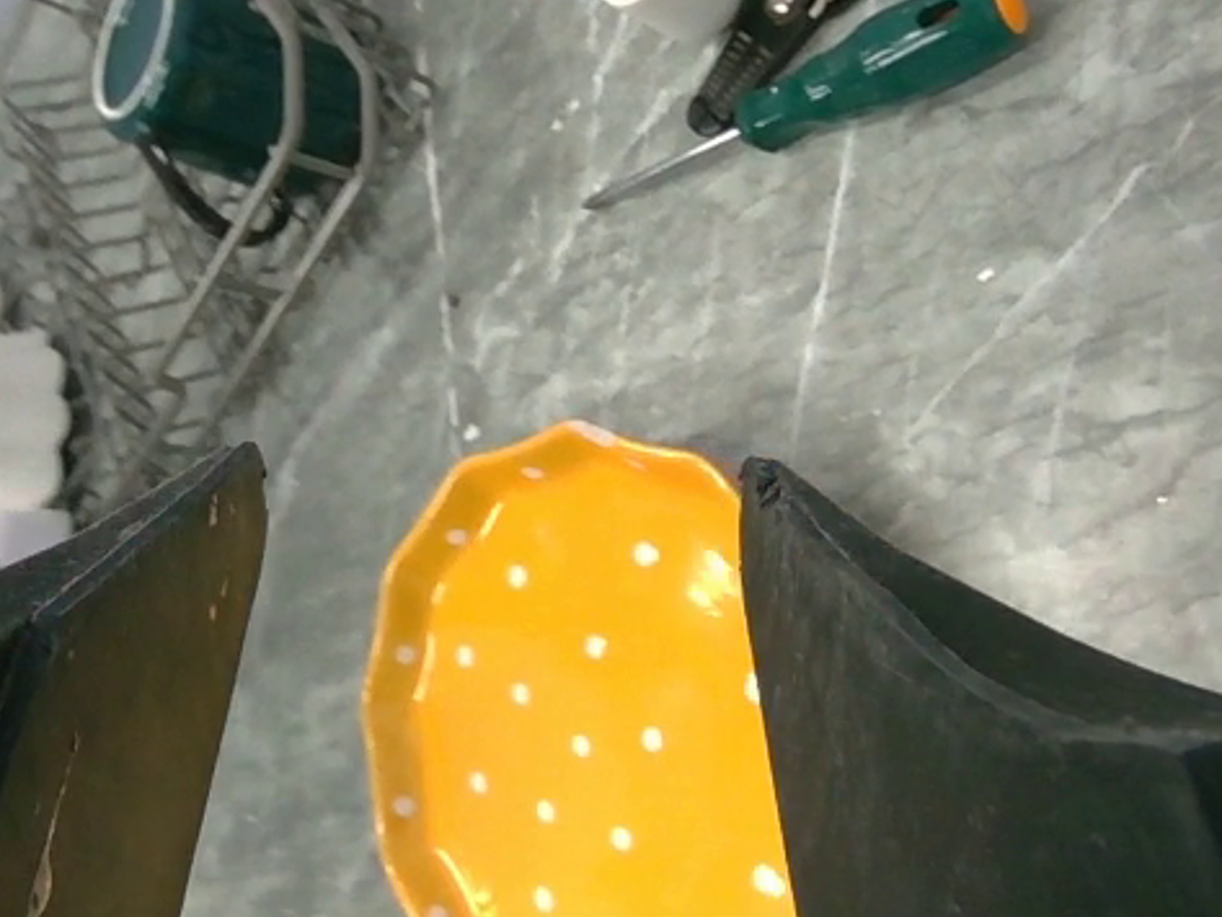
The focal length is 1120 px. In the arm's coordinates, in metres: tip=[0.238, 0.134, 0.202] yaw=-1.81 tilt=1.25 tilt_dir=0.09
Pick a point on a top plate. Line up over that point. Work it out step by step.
Top plate: at (585, 734)
Where the gripper would land: (1056, 543)
Offset right in the image ≈ -0.134 m
Offset up in the image ≈ -0.052 m
Image right, in the arm's axes = (cos(yaw), sin(yaw)) = (cos(-1.81), sin(-1.81)) = (-0.237, -0.972)
Image up, in the arm's axes = (-sin(yaw), cos(yaw)) = (0.972, -0.237)
Move = offset right × image right + offset up × image up = -0.134 × (-0.237, -0.972) + (-0.052) × (0.972, -0.237) = (-0.019, 0.143) m
Goal = tip + move = (0.238, 0.134) + (-0.019, 0.143) = (0.219, 0.277) m
Length of the move = √((-0.019)² + 0.143²) = 0.144 m
Lined up before moving (within 0.02 m)? 0.144 ≥ 0.02, so no
